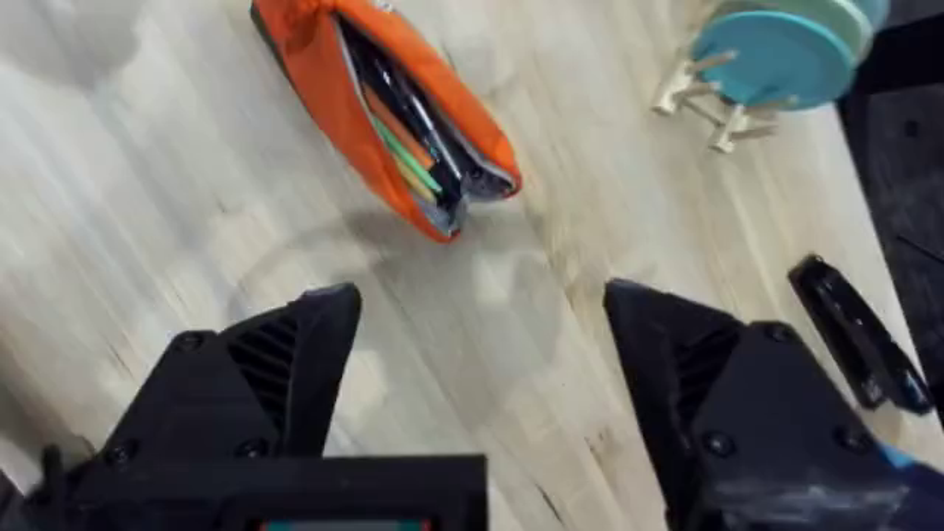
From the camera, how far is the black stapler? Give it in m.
0.527 m

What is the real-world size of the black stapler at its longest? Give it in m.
0.171 m

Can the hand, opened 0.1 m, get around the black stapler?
yes

